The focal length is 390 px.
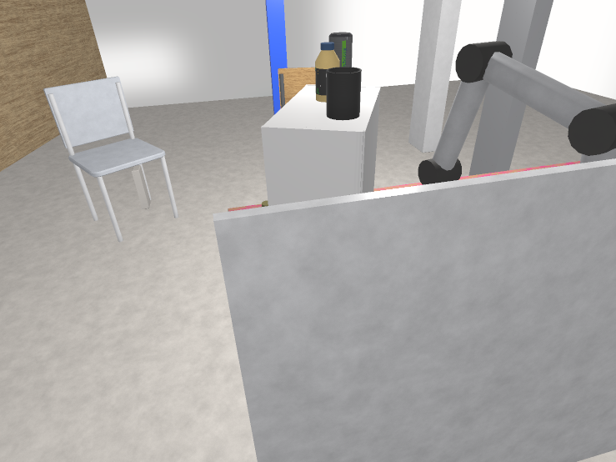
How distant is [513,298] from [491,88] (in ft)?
5.434

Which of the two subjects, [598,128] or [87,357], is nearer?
[598,128]

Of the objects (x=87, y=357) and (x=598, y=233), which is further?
(x=87, y=357)

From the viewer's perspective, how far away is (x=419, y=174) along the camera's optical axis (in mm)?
1211

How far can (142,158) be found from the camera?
7.528 ft

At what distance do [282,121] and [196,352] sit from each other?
121.8cm

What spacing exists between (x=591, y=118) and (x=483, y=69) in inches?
11.05

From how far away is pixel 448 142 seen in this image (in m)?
1.089

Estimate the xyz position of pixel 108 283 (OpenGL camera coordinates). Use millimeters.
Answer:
(-1043, -272, -2060)

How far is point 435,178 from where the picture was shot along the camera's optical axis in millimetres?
1149

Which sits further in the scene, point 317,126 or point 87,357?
point 87,357

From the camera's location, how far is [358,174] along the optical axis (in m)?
0.750

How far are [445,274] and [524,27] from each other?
1.655 metres

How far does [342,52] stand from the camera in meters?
0.872

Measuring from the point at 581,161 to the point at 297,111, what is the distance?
1.914 ft

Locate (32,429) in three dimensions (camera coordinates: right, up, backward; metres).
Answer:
(-0.967, -0.695, -1.390)

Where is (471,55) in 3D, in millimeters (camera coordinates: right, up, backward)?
(389, 418, -923)

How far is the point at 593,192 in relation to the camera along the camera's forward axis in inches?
25.00

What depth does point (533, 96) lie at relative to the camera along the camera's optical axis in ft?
2.700

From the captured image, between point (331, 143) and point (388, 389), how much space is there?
50.1 cm

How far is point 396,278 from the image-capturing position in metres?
0.633
